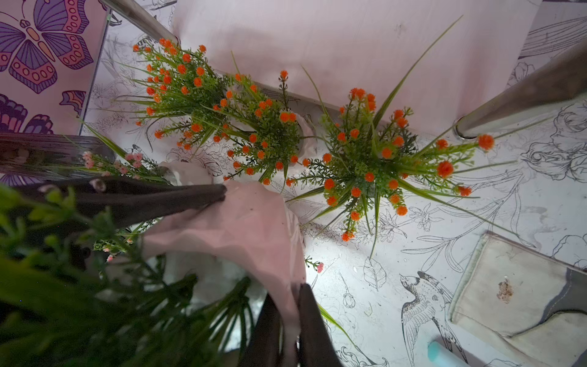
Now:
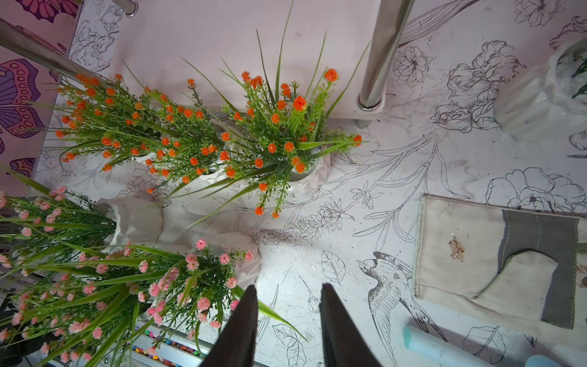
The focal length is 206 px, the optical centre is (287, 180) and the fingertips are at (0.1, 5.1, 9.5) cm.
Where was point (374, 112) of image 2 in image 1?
[468, 142]
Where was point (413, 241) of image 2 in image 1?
[462, 272]
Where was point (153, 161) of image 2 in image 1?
[235, 153]
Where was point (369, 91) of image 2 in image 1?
[475, 125]
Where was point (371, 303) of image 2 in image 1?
[404, 313]
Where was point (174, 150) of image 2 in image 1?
[263, 152]
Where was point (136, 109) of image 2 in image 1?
[225, 96]
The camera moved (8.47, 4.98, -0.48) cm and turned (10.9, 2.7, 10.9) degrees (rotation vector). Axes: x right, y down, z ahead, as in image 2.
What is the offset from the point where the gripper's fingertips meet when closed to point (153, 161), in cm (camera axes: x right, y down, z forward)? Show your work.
Match in image 1: (235, 153)
Lens distortion: small
Without the rotation = (235, 153) rotated by (-10.9, -2.7, -10.9) degrees = (224, 203)
Shift in x = 224 - 153 = 71 px
Pixels from centre = 224 - 287 = -63 px
Depth = (focal length · move right - pixels from centre · move ahead) / shift = (206 · 8.47 - (-63) · (-0.48)) / 71 = (1744.82 - 30.24) / 71 = 1714.58 / 71 = 24.1 cm
Right of the camera ≈ -15.7 cm
Down from the camera ≈ -2.0 cm
Offset = (right, down, depth) - fingertips = (-15.7, -2.0, 24.1) - (0.1, 5.1, 9.5) = (-15.8, -7.1, 14.6) cm
Between the fingers? no
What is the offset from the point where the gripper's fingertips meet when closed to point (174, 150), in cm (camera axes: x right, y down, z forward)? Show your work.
Match in image 1: (263, 152)
Lens distortion: small
Without the rotation = (263, 152) rotated by (-10.9, -2.7, -10.9) degrees = (252, 197)
Shift in x = 252 - 174 = 78 px
Pixels from centre = 252 - 287 = -35 px
Depth = (focal length · move right - pixels from centre · move ahead) / shift = (206 · 8.47 - (-35) · (-0.48)) / 78 = (1744.82 - 16.8) / 78 = 1728.02 / 78 = 22.2 cm
Right of the camera ≈ -12.2 cm
Down from the camera ≈ -2.9 cm
Offset = (right, down, depth) - fingertips = (-12.2, -2.9, 22.2) - (0.1, 5.1, 9.5) = (-12.3, -8.0, 12.7) cm
Between the fingers? no
